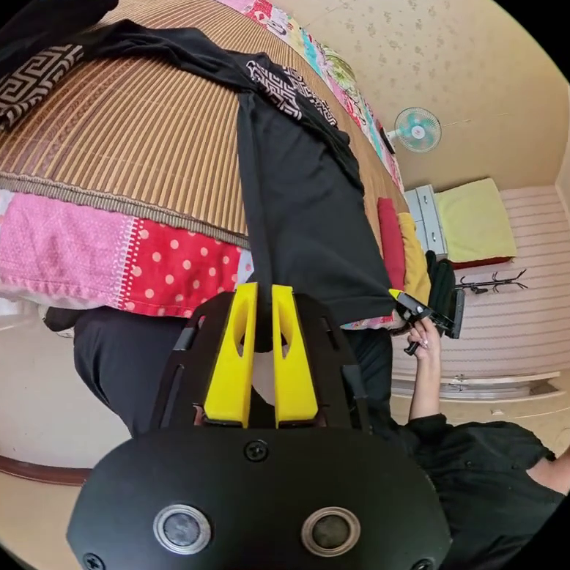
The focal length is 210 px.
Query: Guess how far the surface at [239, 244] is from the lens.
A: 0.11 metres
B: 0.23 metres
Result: B: 0.23 metres
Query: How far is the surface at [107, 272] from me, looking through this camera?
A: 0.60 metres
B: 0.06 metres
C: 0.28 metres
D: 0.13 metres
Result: D: 0.13 metres
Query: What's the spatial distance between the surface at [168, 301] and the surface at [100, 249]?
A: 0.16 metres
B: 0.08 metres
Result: B: 0.08 metres
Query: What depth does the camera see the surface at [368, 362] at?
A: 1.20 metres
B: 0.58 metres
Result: B: 0.58 metres
